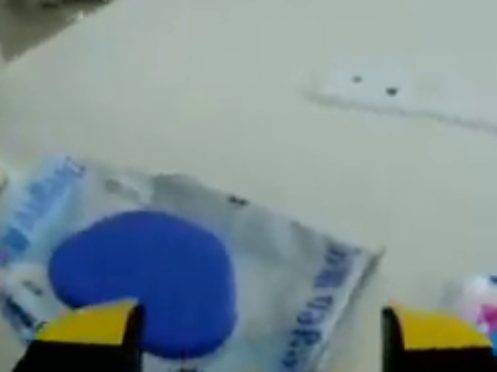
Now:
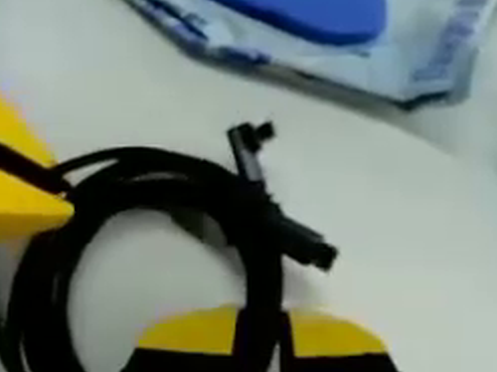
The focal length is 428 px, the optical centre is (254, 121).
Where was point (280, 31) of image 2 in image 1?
hidden
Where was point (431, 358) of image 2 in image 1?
out of view
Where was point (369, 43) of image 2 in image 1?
[216, 352]
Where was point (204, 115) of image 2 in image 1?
out of view
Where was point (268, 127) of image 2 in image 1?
out of view
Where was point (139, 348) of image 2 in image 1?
on the gripper
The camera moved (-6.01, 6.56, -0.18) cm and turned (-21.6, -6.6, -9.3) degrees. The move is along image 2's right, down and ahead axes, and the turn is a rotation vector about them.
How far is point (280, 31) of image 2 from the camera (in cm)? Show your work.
Match in image 1: hidden, so can't triangulate
Estimated depth ≈ 20.5 cm
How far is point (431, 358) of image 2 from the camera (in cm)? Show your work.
Match in image 1: out of view, so can't triangulate
Estimated depth ≈ 11.4 cm
